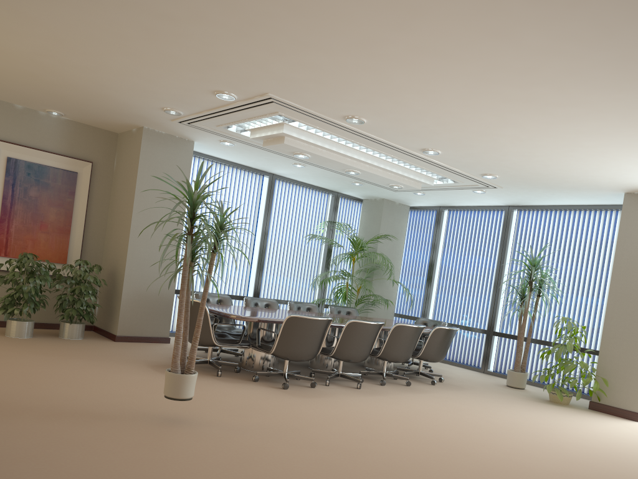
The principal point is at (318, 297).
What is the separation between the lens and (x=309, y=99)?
5.49m

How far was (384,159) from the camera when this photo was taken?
7644 millimetres

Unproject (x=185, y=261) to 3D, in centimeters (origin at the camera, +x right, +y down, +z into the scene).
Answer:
(-102, -28, 421)

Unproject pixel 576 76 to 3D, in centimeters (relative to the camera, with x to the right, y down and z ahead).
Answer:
(192, -165, 409)

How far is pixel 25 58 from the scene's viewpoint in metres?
5.47

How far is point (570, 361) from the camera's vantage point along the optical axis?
7715 millimetres

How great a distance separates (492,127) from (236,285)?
18.3 feet

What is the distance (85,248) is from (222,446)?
5455 mm

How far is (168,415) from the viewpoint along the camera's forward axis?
4.51 meters

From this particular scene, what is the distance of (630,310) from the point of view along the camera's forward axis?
24.3ft

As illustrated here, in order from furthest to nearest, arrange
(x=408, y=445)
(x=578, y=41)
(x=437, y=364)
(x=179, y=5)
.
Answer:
(x=437, y=364) > (x=408, y=445) > (x=179, y=5) > (x=578, y=41)

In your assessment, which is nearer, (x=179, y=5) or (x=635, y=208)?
(x=179, y=5)

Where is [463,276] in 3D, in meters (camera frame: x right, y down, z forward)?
(2.77, -0.41, 10.56)

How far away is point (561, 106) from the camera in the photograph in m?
4.73

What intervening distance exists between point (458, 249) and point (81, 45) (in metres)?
7.71

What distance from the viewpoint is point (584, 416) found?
711 centimetres

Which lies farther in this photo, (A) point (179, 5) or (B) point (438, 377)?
(B) point (438, 377)

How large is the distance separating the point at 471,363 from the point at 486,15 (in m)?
7.74

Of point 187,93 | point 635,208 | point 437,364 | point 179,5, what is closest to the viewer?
point 179,5

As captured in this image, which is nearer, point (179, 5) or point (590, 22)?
point (590, 22)

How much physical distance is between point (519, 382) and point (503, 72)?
5638mm

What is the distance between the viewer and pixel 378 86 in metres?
4.87

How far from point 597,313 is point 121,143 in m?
7.79
